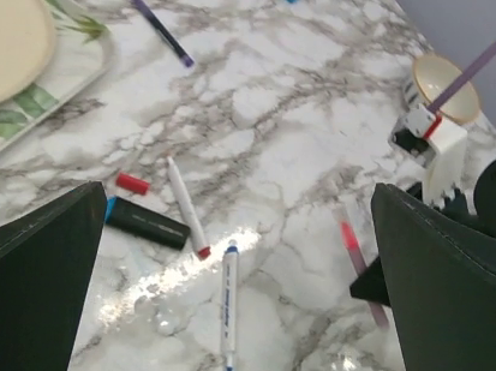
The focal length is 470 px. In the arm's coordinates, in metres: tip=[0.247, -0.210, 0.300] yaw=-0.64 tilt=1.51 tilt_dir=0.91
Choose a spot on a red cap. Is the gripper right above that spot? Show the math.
Red cap: pixel (126, 180)
Where the gripper would land: (106, 361)
Offset right in the image ≈ -0.011 m, ignoring height (the point only appears right of the landing spot because of the viewpoint)
Offset up in the image ≈ 0.151 m
Image right, in the arm's axes = (cos(yaw), sin(yaw)) = (cos(-0.64), sin(-0.64)) = (0.802, -0.597)
Image up, in the arm's axes = (-sin(yaw), cos(yaw)) = (0.597, 0.802)
Move = offset right × image right + offset up × image up = -0.011 × (0.802, -0.597) + 0.151 × (0.597, 0.802) = (0.081, 0.128) m
Target = tip + move = (0.247, -0.210) + (0.081, 0.128) = (0.328, -0.082) m
Length of the move = √(0.081² + 0.128²) = 0.151 m
Lined up (within 0.02 m)? 0.151 ≥ 0.02, so no
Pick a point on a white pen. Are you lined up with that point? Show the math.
White pen: pixel (201, 246)
Where the gripper would land: (106, 361)
Offset right in the image ≈ 0.065 m
Offset up in the image ≈ 0.100 m
Image right, in the arm's axes = (cos(yaw), sin(yaw)) = (cos(-0.64), sin(-0.64)) = (0.802, -0.597)
Image up, in the arm's axes = (-sin(yaw), cos(yaw)) = (0.597, 0.802)
Move = offset right × image right + offset up × image up = 0.065 × (0.802, -0.597) + 0.100 × (0.597, 0.802) = (0.112, 0.041) m
Target = tip + move = (0.247, -0.210) + (0.112, 0.041) = (0.359, -0.169) m
Length of the move = √(0.112² + 0.041²) = 0.119 m
Lined up (within 0.02 m)? 0.119 ≥ 0.02, so no
